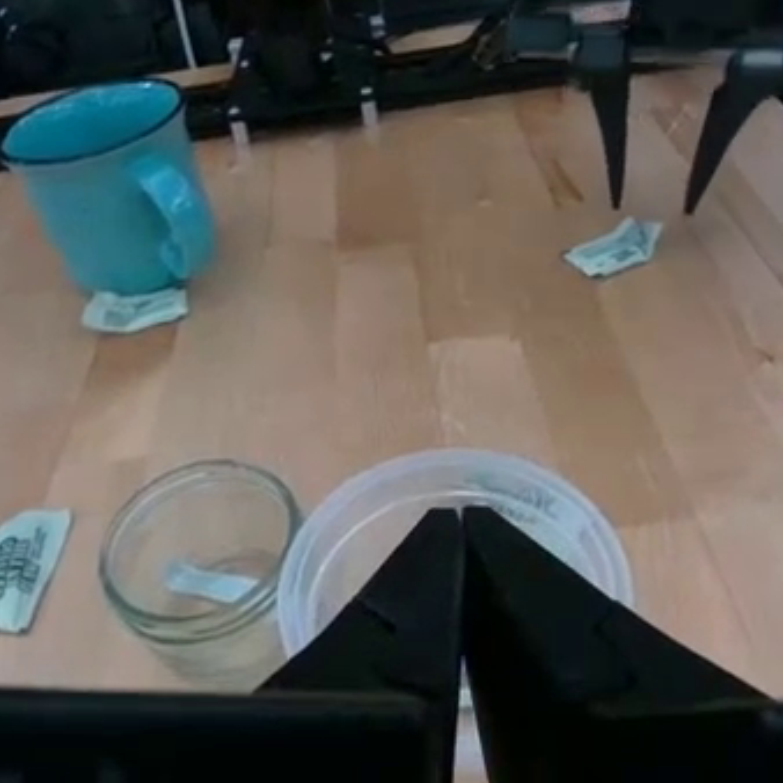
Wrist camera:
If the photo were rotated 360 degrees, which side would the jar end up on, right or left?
left

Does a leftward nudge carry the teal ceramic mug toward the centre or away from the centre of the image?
away from the centre

